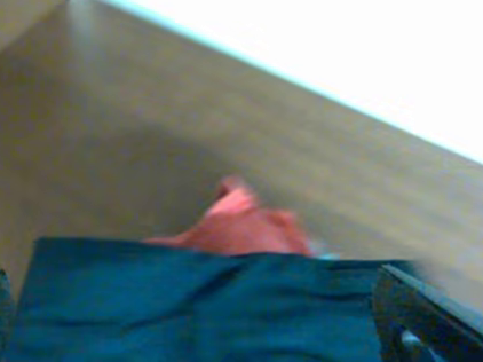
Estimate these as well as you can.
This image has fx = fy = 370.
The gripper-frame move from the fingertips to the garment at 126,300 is 56mm left, 167mm down and 149mm forward.
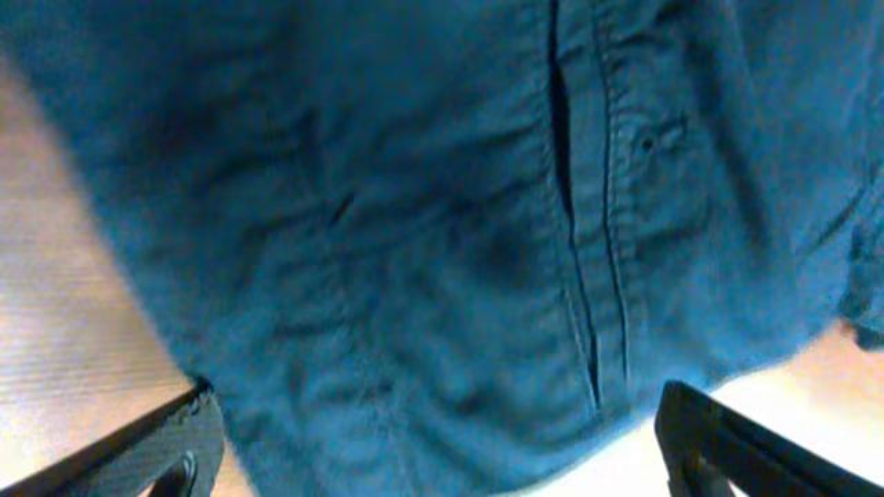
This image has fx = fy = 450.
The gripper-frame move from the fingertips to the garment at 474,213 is 10mm right, 24mm up and 51mm forward.
